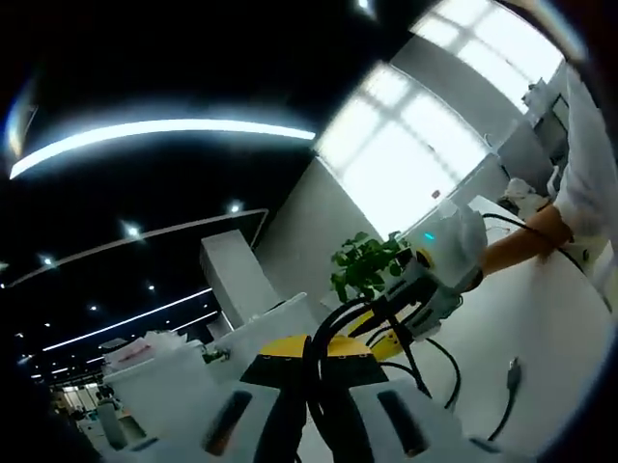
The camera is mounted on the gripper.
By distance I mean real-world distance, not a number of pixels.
dist the point at x=259, y=302 to the point at x=170, y=307:
3.29 meters.
depth of the point at x=259, y=302:
2.85 meters.
d(the green plant at pixel x=362, y=265, the point at x=274, y=239):
3.49 meters.
depth order the green plant at pixel x=362, y=265 vs the point at x=337, y=216 - farther:
The point at x=337, y=216.
viewer distance to the point at x=254, y=94:
1.84 meters.
the point at x=269, y=145 depth (from camera):
2.66 meters.
d_depth(the point at x=170, y=307, the point at x=141, y=225):
1.89 meters.
